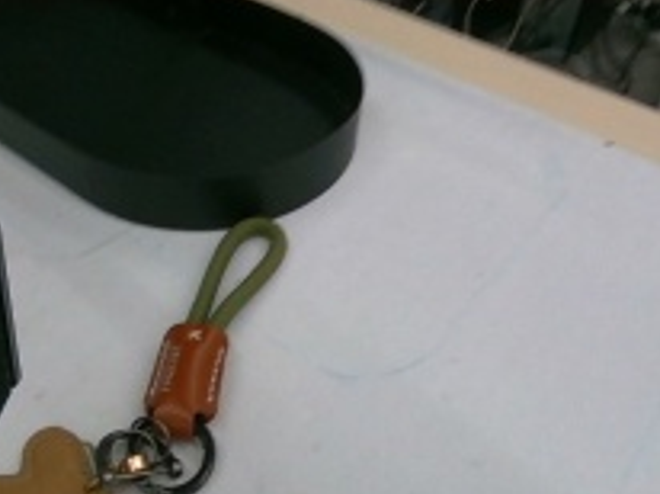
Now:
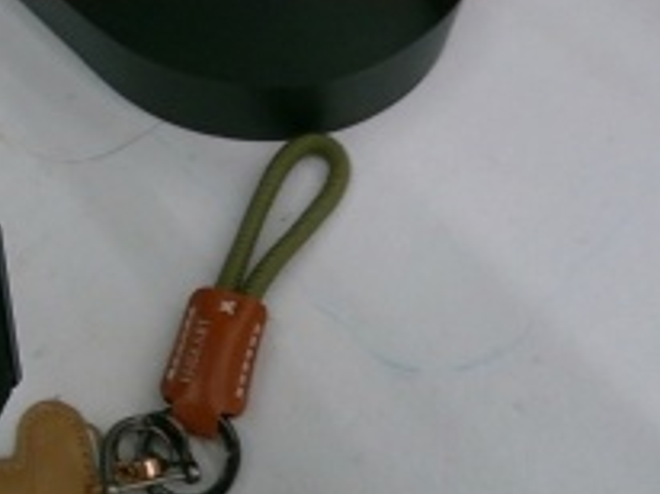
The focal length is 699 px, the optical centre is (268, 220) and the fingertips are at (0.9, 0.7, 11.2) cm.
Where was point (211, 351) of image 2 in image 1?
[184, 368]
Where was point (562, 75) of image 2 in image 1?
[446, 166]
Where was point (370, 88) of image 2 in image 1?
[295, 178]
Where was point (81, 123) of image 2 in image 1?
[69, 232]
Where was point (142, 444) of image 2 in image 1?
[129, 447]
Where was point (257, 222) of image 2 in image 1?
[216, 278]
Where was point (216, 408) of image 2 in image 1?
[191, 413]
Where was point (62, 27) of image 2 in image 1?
[51, 163]
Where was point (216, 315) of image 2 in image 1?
[187, 342]
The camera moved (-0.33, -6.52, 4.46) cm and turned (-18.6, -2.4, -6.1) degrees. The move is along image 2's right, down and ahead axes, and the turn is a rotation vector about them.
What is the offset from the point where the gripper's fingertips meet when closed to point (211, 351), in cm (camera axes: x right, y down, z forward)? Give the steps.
Match in image 1: (184, 368)
Lens distortion: small
Corrected for the turn = (184, 368) rotated by (18.6, 2.4, 6.1) degrees = (212, 131)
Disparity in y = 131 - 351 = -220 px
Pixels from centre = 131 - 220 = -89 px
Depth = (focal length * move down - pixels from centre * move ahead) / disparity = (699 * (-6.52) - (-89) * 4.46) / (-220) = (-4557.48 - (-396.94)) / (-220) = -4160.54 / (-220) = 18.9 cm
Right of the camera = (x - centre x) * depth / focal length = (211 - 268) * 18.9 / 699 = -1.5 cm
Down from the camera = (y - centre y) * depth / focal length = (351 - 220) * 18.9 / 699 = 3.5 cm
Offset = (right, down, depth) - fingertips = (-1.5, 3.5, 18.9) - (0.9, 0.7, 11.2) = (-2.4, 2.8, 7.7) cm
Between the fingers? no
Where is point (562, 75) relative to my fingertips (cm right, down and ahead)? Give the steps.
Match in image 1: (446, 166)
Lens distortion: small
Corrected for the turn = (446, 166) rotated by (18.6, 2.4, 6.1) degrees = (511, -55)
Disparity in y = -55 - 75 = -130 px
Pixels from centre = -55 - 220 = -275 px
Depth = (focal length * move down - pixels from centre * move ahead) / disparity = (699 * (-6.52) - (-275) * 4.46) / (-130) = (-4557.48 - (-1226.5)) / (-130) = -3330.98 / (-130) = 25.6 cm
Right of the camera = (x - centre x) * depth / focal length = (562 - 268) * 25.6 / 699 = 10.8 cm
Down from the camera = (y - centre y) * depth / focal length = (75 - 220) * 25.6 / 699 = -5.3 cm
Offset = (right, down, depth) - fingertips = (10.8, -5.3, 25.6) - (0.9, 0.7, 11.2) = (9.9, -6.0, 14.4) cm
Between the fingers? no
